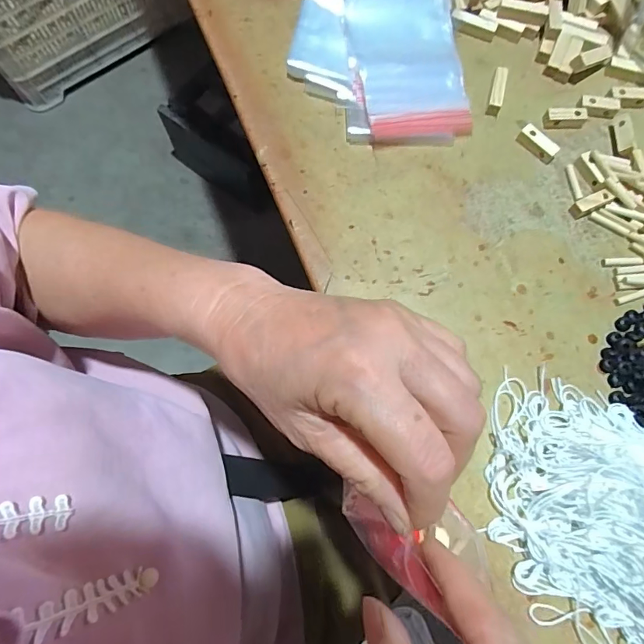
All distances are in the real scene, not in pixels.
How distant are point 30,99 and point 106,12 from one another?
1.027ft

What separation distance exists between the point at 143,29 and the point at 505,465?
143.4cm

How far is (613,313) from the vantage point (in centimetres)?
30.4

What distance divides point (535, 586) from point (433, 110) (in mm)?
335

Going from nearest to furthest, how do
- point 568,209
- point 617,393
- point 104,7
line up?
1. point 617,393
2. point 568,209
3. point 104,7

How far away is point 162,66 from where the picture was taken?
1230mm

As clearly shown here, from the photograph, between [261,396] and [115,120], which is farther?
[115,120]

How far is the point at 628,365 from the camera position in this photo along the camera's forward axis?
29.0 centimetres

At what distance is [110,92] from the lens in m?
1.22

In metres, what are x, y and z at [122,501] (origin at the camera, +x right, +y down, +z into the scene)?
(-0.108, 0.097, 0.235)

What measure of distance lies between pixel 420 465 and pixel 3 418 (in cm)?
18.9

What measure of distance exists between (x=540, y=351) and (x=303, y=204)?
7.80 inches

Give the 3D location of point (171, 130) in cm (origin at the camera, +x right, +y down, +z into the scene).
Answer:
(-37.0, -47.2, 106.6)

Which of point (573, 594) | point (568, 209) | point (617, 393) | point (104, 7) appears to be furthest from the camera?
point (104, 7)

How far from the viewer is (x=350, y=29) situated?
0.35 metres

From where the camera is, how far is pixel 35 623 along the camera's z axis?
0.546 feet

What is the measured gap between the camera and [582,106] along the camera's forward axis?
0.35 m

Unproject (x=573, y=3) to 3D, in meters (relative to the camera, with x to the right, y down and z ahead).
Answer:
(0.213, -0.270, 0.366)

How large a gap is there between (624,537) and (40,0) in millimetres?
1478

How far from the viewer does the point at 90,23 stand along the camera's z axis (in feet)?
3.75

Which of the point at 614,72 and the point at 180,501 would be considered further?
the point at 614,72

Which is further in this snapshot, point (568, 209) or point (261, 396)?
point (568, 209)

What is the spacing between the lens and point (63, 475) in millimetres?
212
